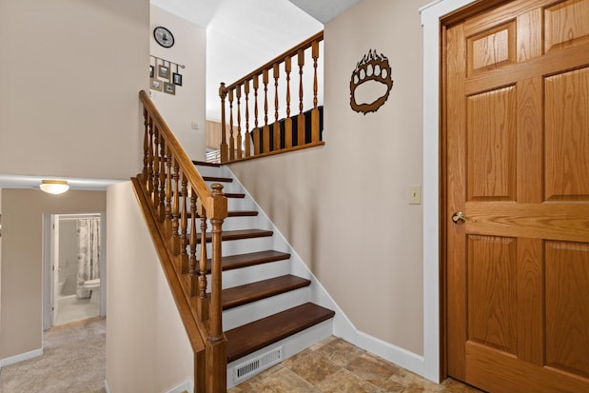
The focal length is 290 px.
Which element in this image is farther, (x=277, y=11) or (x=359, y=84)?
(x=277, y=11)

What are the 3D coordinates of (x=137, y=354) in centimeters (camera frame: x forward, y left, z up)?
(241, 130, -131)

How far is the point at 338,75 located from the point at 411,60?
1.94ft

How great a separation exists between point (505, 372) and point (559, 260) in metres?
0.62

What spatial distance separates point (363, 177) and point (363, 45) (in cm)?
91

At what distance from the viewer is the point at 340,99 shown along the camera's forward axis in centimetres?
216

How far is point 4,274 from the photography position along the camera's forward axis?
13.4 feet

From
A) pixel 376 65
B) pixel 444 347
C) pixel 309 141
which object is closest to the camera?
pixel 444 347

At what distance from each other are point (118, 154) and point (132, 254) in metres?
0.82

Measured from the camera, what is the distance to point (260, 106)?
6.92 metres

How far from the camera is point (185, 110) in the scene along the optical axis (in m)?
4.27

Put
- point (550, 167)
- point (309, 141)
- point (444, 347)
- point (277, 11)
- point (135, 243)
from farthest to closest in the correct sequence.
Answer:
point (277, 11)
point (309, 141)
point (135, 243)
point (444, 347)
point (550, 167)

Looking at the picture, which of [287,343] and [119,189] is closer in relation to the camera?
[287,343]

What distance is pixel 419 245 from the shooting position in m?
1.69

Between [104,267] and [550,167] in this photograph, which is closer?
[550,167]

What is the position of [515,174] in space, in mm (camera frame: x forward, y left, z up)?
(1419, -1086, 108)

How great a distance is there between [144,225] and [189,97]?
2.78 m

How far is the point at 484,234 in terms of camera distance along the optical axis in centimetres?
151

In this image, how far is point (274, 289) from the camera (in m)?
2.13

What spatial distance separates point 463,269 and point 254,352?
49.9 inches

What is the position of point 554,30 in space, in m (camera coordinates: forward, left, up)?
(1.32, -1.19, 0.75)

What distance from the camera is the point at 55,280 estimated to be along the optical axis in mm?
5142

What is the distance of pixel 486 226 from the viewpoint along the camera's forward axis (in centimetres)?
150
